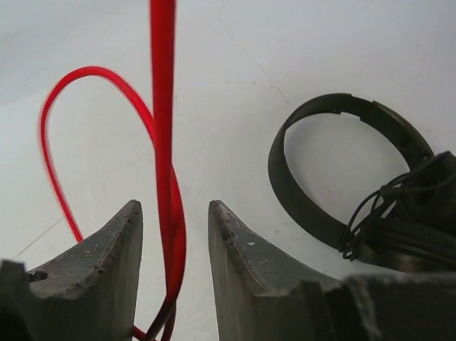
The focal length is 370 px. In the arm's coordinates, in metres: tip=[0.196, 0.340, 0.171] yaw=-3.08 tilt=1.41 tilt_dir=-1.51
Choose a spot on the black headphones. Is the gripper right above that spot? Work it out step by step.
Black headphones: at (435, 207)
Going straight down, the gripper lands at: (174, 292)
Offset right in the image: about 0.186 m
Offset up in the image: about 0.045 m
Image right, in the arm's axes = (cos(yaw), sin(yaw)) = (cos(-3.08), sin(-3.08)) = (-0.998, -0.062)
Image up, in the arm's axes = (-sin(yaw), cos(yaw)) = (0.062, -0.998)
Move = offset right * image right + offset up * image up = 0.186 * (-0.998, -0.062) + 0.045 * (0.062, -0.998) = (-0.183, -0.056) m
Goal = tip + move = (0.196, 0.340) + (-0.183, -0.056) = (0.013, 0.284) m
Distance to move = sqrt((-0.183)^2 + (-0.056)^2) = 0.191 m
Lined up (within 0.02 m)? 0.191 >= 0.02, so no
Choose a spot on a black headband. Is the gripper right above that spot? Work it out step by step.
Black headband: at (318, 224)
Going straight down, the gripper lands at: (174, 292)
Offset right in the image: about 0.108 m
Offset up in the image: about 0.040 m
Image right, in the arm's axes = (cos(yaw), sin(yaw)) = (cos(-3.08), sin(-3.08)) = (-0.998, -0.062)
Image up, in the arm's axes = (-sin(yaw), cos(yaw)) = (0.062, -0.998)
Move = offset right * image right + offset up * image up = 0.108 * (-0.998, -0.062) + 0.040 * (0.062, -0.998) = (-0.105, -0.047) m
Goal = tip + move = (0.196, 0.340) + (-0.105, -0.047) = (0.091, 0.293) m
Distance to move = sqrt((-0.105)^2 + (-0.047)^2) = 0.115 m
Lined up (within 0.02 m)? 0.115 >= 0.02, so no
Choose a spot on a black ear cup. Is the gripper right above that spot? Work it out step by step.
Black ear cup: at (394, 236)
Going straight down, the gripper lands at: (174, 292)
Offset right in the image: about 0.152 m
Offset up in the image: about 0.025 m
Image right, in the arm's axes = (cos(yaw), sin(yaw)) = (cos(-3.08), sin(-3.08)) = (-0.998, -0.062)
Image up, in the arm's axes = (-sin(yaw), cos(yaw)) = (0.062, -0.998)
Move = offset right * image right + offset up * image up = 0.152 * (-0.998, -0.062) + 0.025 * (0.062, -0.998) = (-0.150, -0.034) m
Goal = tip + move = (0.196, 0.340) + (-0.150, -0.034) = (0.046, 0.306) m
Distance to move = sqrt((-0.150)^2 + (-0.034)^2) = 0.154 m
Lined up (within 0.02 m)? 0.154 >= 0.02, so no
